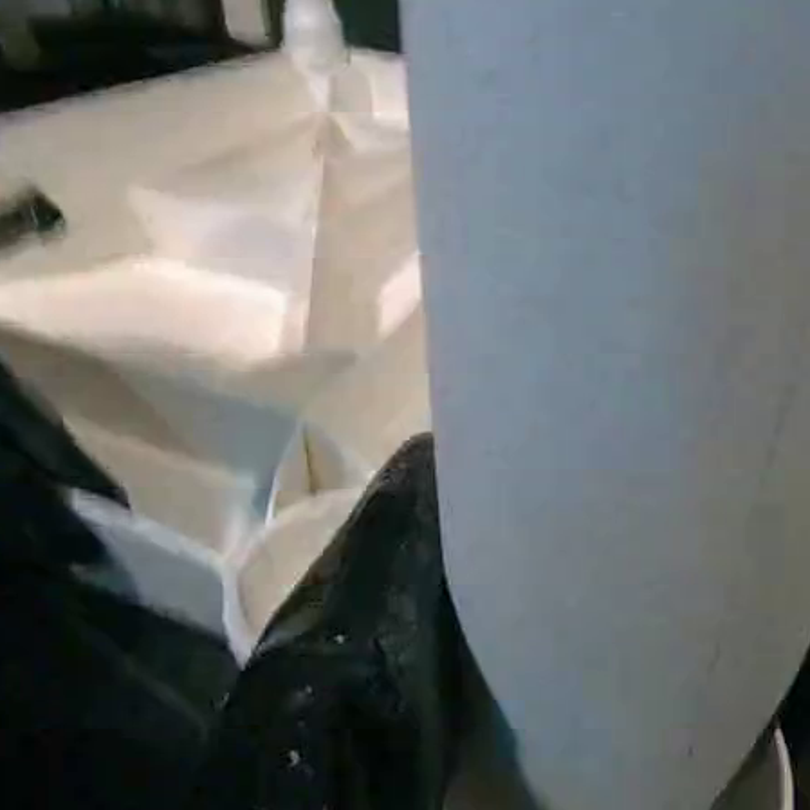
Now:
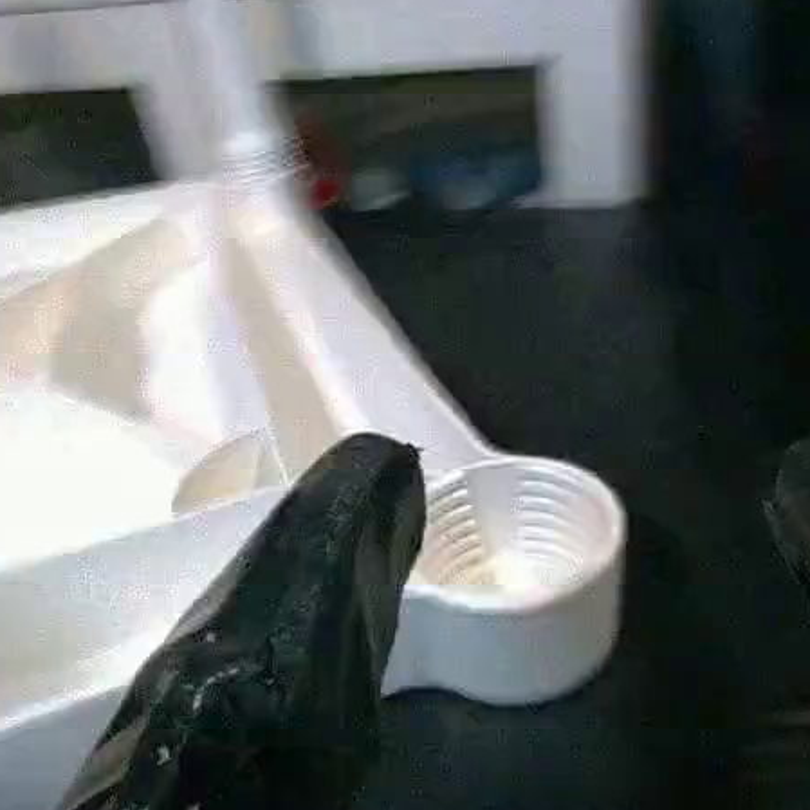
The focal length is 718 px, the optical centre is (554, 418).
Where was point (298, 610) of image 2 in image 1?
on the gripper
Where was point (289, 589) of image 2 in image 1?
on the gripper
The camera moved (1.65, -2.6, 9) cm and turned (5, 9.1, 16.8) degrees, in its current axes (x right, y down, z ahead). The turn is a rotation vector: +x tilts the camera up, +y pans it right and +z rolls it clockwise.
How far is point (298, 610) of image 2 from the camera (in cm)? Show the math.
In image 1: it moves with the camera, so can't triangulate
Depth ≈ 6.4 cm
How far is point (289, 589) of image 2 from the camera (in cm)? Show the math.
In image 1: it moves with the camera, so can't triangulate
Depth ≈ 6.6 cm
